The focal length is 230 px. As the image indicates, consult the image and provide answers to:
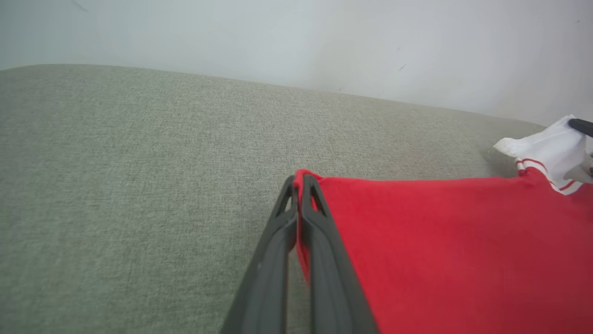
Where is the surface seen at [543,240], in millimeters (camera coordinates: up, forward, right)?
(-51, 183, 212)

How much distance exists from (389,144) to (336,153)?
6.9 centimetres

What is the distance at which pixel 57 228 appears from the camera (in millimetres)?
100

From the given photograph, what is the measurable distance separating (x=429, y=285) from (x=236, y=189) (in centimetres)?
13.7

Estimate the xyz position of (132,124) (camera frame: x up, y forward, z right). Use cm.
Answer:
(4.2, 16.3, -12.1)

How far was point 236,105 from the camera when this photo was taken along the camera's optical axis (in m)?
0.217

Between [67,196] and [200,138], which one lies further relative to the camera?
[200,138]

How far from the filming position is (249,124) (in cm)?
19.9

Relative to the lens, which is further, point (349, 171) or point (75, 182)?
point (349, 171)

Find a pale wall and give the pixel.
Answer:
(278, 37)

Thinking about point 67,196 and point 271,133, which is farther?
point 271,133

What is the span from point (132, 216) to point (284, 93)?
201mm

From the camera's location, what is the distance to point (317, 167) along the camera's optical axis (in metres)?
0.183

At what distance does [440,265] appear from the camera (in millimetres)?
154

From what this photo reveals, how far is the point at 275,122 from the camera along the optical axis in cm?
21.1

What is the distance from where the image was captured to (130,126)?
0.160 meters

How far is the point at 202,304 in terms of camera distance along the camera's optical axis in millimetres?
101

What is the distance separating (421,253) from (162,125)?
0.689 ft
